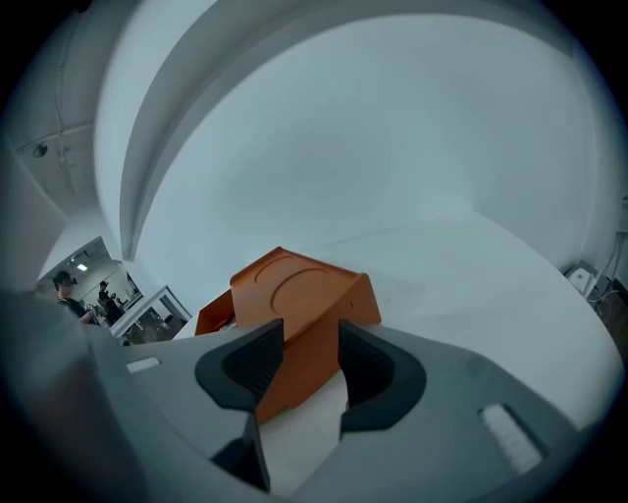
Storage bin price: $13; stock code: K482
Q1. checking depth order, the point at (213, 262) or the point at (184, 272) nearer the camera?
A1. the point at (213, 262)

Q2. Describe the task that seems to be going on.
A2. gripping or handling an orange plastic object

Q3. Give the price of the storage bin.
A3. The storage bin costs $13.

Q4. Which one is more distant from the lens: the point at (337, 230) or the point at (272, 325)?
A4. the point at (337, 230)

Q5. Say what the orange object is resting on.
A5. a white surface

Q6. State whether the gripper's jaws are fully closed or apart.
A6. apart

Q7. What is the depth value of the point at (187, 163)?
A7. 40.1 cm

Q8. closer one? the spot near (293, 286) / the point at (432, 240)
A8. the spot near (293, 286)

